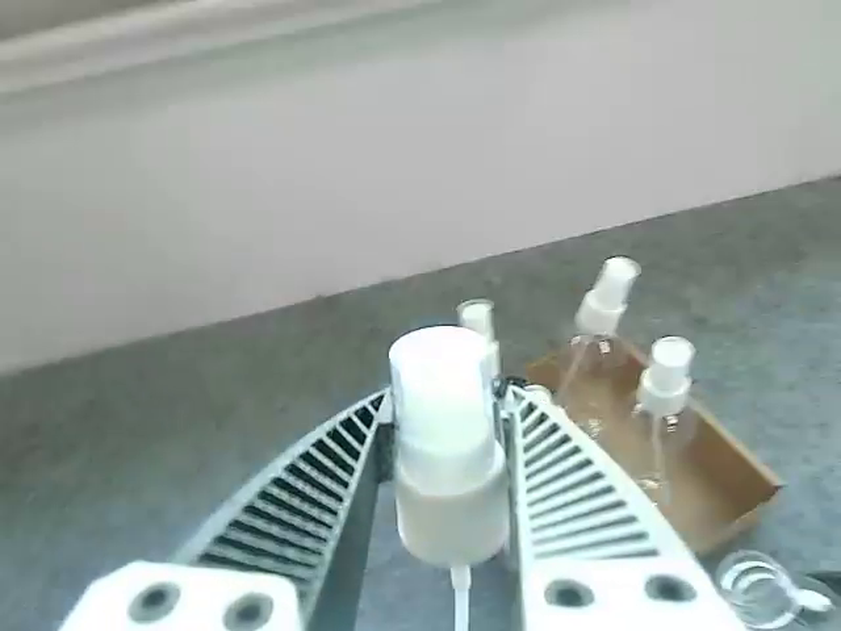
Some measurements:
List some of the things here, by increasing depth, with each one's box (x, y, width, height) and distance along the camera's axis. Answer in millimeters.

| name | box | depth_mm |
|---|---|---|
| clear plastic bottle | [620, 337, 76, 169] | 316 |
| clear plastic bottle | [715, 551, 93, 80] | 334 |
| clear plastic bottle | [556, 256, 84, 183] | 359 |
| brown cardboard box | [527, 342, 255, 211] | 379 |

